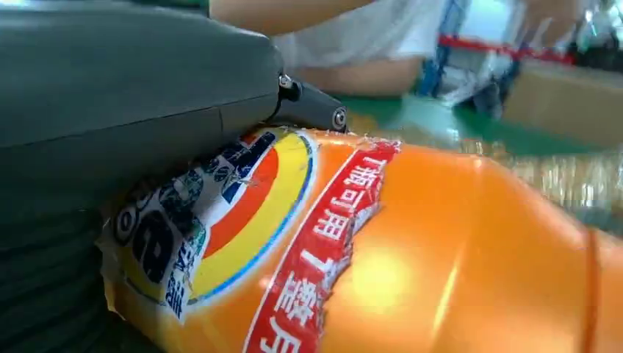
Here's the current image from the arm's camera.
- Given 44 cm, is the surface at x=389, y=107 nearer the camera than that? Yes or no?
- No.
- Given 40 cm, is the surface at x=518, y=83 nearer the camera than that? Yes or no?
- No.
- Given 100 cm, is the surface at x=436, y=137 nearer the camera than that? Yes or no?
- Yes.
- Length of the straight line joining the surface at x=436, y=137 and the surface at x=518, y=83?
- About 30.8 cm.
